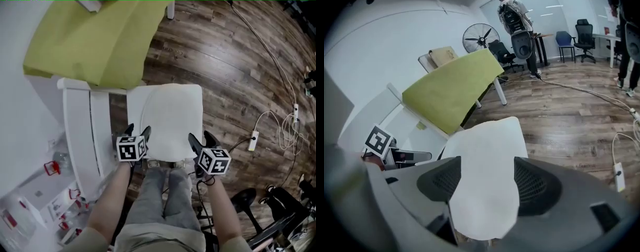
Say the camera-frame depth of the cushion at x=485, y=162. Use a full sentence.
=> The camera is separated from the cushion at x=485, y=162 by 237 mm.
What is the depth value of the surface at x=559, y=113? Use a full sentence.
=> The photo places the surface at x=559, y=113 at a depth of 594 mm.
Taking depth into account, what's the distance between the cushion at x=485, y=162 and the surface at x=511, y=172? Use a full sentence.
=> Between the cushion at x=485, y=162 and the surface at x=511, y=172, the distance is 85 mm.
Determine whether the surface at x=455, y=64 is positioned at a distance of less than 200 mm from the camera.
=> No.
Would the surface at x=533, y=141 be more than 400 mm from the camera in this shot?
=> Yes.
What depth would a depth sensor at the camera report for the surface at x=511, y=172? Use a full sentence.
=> The surface at x=511, y=172 appears at a camera distance of 180 mm.
